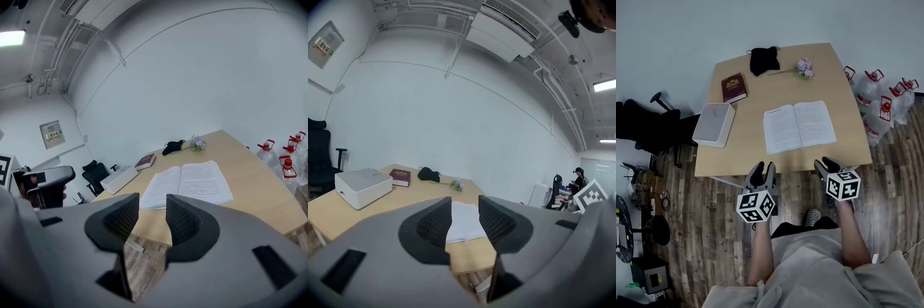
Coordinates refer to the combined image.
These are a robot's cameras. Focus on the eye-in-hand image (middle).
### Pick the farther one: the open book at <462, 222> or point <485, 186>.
Point <485, 186>.

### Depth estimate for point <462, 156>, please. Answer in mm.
1151 mm.

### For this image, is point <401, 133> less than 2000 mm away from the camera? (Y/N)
Y.

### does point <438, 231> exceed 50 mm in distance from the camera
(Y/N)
Y.

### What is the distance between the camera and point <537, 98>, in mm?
1529 mm.

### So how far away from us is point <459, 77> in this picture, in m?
1.054 m.

